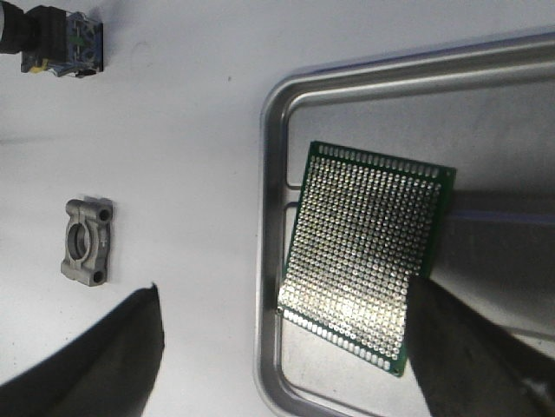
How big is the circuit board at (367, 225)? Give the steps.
Actual size: about 8.0 cm
Edges: (342, 348), (383, 155)
Size in the image = sqrt((383 - 342)^2 + (348 - 155)^2) = 197 px
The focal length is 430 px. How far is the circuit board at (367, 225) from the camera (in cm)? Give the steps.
Depth = focal length * actual size / size in the image = 430 * 8.0 / 197 = 17.5 cm
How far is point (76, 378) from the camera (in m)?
0.07
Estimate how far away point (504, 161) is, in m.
0.14
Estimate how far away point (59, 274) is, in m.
0.32
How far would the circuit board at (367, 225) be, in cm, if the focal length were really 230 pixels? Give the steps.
Depth = focal length * actual size / size in the image = 230 * 8.0 / 197 = 9.3 cm
